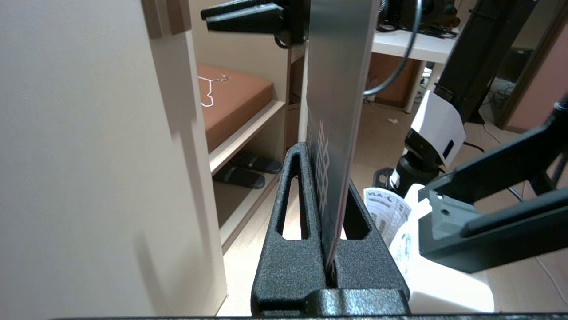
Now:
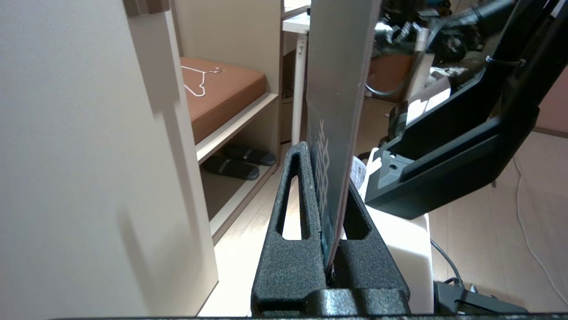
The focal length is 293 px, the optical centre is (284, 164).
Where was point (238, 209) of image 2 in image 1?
[245, 218]
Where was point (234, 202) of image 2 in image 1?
[241, 210]
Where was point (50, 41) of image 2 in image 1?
[74, 70]
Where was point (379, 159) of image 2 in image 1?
[426, 200]
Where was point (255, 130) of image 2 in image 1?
[262, 137]
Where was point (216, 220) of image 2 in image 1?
[225, 228]
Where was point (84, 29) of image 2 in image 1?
[107, 54]
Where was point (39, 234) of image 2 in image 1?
[59, 267]
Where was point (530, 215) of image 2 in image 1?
hidden
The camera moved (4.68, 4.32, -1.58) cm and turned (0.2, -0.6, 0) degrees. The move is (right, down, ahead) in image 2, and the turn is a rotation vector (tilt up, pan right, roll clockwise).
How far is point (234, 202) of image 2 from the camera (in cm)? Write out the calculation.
Same point in image 1: (241, 210)
Lens distortion: small
With the camera's turn undone = (241, 210) rotated by (-0.2, 0.6, 0) degrees = (244, 211)
Shift in x = 244 − 234 = 10 px
Pixels from centre = 244 − 284 = -40 px
Depth = (focal length × move right − pixels from centre × move ahead) / shift = (293 × 4.68 − (-40) × (-1.58)) / 10 = (1371.24 − 63.2) / 10 = 1308.04 / 10 = 130.8 cm
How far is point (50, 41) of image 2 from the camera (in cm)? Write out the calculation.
Same point in image 1: (74, 70)
Lens distortion: small
With the camera's turn undone = (74, 70) rotated by (-0.2, 0.6, 0) degrees = (79, 72)
Shift in y = 72 − 41 = 31 px
Pixels from centre = 72 − 164 = -92 px
Depth = (focal length × move down − pixels from centre × move ahead) / shift = (293 × 4.32 − (-92) × (-1.58)) / 31 = (1265.76 − 145.36) / 31 = 1120.4 / 31 = 36.1 cm
